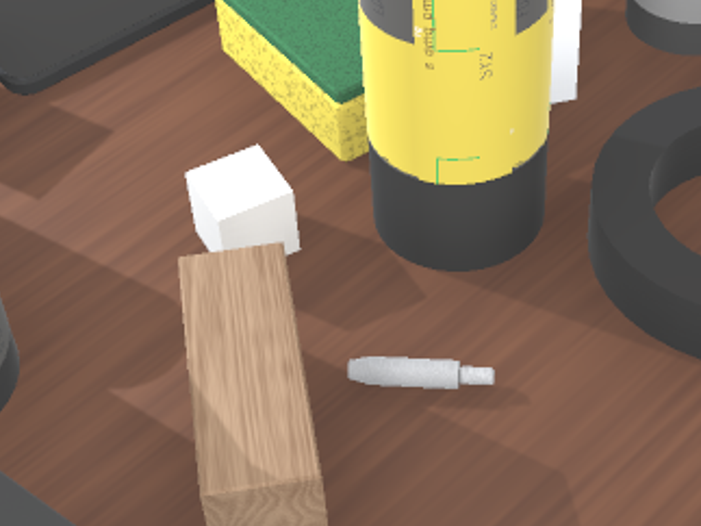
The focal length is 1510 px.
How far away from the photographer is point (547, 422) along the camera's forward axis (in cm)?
46.5

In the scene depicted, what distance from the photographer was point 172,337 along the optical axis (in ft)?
1.64

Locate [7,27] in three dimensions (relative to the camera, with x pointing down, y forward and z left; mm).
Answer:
(-96, 614, 140)

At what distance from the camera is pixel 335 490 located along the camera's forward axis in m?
0.45

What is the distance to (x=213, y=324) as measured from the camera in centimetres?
43.5

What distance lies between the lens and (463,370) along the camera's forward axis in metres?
0.47

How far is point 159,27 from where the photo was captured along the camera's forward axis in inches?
24.28

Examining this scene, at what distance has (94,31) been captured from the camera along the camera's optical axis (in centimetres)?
60.8

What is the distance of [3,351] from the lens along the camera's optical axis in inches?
18.75

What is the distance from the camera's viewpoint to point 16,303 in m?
0.52
